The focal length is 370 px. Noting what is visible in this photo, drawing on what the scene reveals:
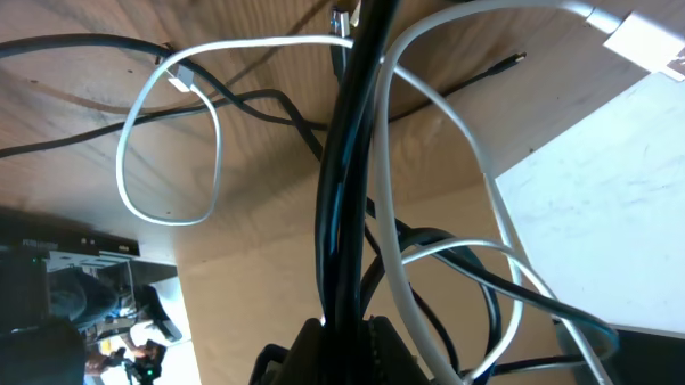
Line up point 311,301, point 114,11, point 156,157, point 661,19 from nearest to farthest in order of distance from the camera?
point 114,11 < point 156,157 < point 661,19 < point 311,301

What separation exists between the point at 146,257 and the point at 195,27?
24.58 inches

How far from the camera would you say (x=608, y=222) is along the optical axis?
640mm

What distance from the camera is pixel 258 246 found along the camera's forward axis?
875mm

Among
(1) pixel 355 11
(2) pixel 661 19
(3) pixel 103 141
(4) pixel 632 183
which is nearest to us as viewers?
(1) pixel 355 11

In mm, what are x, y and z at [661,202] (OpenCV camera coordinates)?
(470, 14, 541)

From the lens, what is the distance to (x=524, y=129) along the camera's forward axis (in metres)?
0.569

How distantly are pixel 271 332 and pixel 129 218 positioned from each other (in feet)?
1.619

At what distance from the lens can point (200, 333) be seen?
0.836 metres

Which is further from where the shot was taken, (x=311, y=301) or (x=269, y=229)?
(x=311, y=301)

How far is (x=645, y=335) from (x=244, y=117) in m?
0.781

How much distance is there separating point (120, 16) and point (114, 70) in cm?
4.0

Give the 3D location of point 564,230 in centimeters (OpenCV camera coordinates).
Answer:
(45.1, 7.8, 74.6)

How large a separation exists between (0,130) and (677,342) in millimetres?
890

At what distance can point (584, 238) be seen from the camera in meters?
0.703

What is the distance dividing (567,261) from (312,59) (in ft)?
2.463

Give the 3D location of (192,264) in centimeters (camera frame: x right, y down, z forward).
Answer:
(-35.8, 17.2, 87.3)

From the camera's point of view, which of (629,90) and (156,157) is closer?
(156,157)

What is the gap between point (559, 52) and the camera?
34.0cm

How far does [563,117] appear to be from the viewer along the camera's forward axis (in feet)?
1.902

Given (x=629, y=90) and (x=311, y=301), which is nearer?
(x=629, y=90)

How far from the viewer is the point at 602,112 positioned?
59.0cm

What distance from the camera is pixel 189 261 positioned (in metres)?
0.831
